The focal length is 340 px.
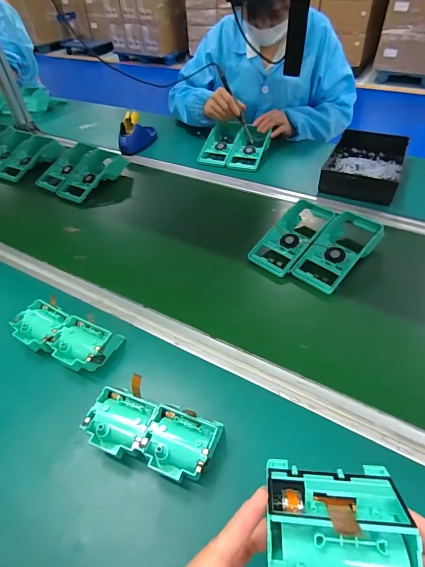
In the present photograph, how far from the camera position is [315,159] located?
106.6 cm

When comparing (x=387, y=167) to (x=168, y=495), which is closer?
(x=168, y=495)

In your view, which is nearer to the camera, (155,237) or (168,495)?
(168,495)

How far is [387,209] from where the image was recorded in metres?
0.740

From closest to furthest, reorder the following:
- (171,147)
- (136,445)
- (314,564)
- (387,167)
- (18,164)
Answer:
(314,564)
(136,445)
(387,167)
(18,164)
(171,147)

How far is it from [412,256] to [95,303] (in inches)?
24.26

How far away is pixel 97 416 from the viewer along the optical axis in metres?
0.392

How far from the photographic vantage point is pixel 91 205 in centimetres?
83.7

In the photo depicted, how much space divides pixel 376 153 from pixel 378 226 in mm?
377

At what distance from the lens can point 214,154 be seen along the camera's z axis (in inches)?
36.08

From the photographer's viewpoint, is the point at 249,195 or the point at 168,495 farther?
the point at 249,195

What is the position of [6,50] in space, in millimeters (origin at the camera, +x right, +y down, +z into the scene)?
(-831, -940, 1358)

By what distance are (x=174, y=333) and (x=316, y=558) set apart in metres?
0.370

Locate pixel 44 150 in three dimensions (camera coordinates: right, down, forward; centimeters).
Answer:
(-45.3, -35.9, 90.5)

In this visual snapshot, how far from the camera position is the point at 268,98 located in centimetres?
101.7

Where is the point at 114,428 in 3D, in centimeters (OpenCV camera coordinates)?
(-11.2, 16.7, 38.6)

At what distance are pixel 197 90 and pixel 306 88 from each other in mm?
326

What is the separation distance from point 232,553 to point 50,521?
0.287 m

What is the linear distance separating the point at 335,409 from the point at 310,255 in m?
0.274

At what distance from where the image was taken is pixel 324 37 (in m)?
0.953

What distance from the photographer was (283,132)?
95.6 cm

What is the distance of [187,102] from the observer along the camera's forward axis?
0.990 m

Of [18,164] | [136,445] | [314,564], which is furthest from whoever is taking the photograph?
[18,164]
